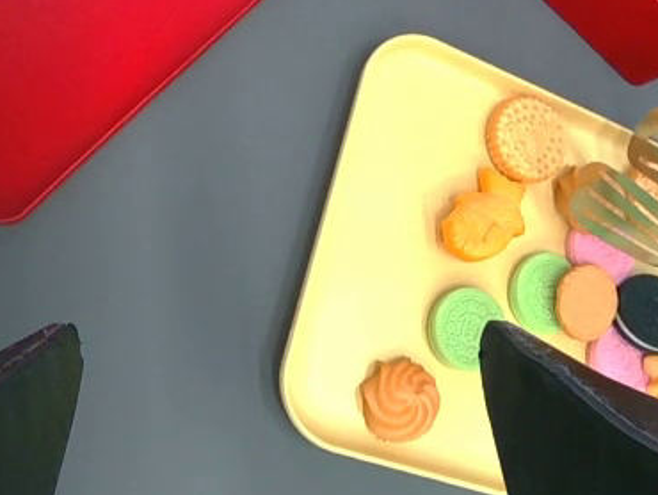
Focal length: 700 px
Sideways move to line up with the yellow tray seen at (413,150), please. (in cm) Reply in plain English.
About 7.2 cm right, I think.
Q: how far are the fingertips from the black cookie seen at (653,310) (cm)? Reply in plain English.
approx 31.6 cm
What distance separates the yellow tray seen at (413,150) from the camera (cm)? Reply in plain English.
37.2 cm, roughly.
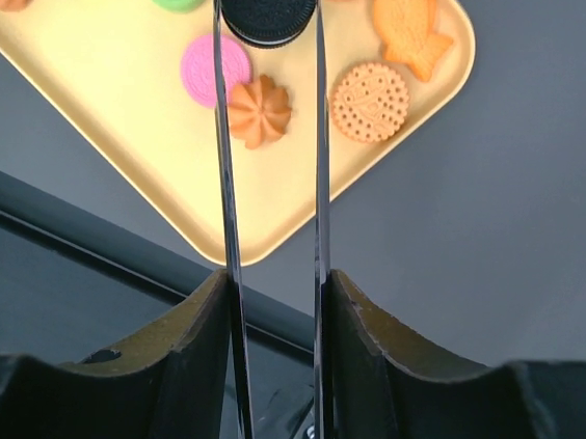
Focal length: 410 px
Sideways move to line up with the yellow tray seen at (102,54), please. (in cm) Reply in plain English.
About 11.6 cm left, I think.
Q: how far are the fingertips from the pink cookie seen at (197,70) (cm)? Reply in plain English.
approx 16.4 cm
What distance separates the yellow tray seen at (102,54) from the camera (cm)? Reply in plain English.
25.8 cm, roughly.
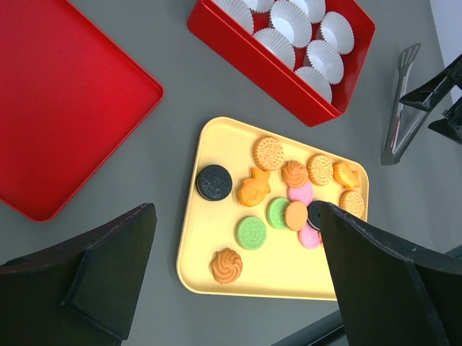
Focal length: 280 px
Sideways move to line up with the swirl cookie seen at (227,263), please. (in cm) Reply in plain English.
About 1.1 cm left, I think.
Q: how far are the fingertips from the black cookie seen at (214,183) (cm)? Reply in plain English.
approx 20.1 cm
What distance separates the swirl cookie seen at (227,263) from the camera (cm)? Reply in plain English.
34.4 cm, roughly.
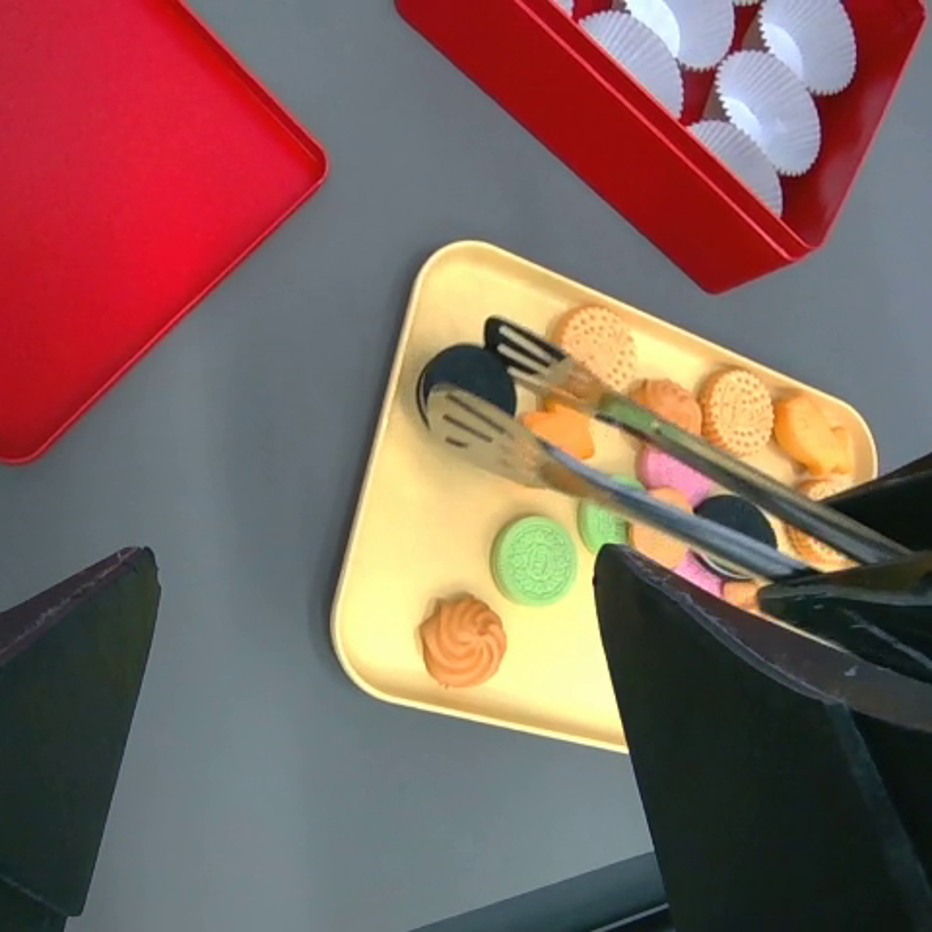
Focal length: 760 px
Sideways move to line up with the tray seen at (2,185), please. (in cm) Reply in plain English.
About 15.4 cm left, I think.
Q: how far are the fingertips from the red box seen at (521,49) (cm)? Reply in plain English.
approx 31.2 cm
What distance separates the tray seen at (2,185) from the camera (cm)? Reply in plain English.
30.9 cm, roughly.
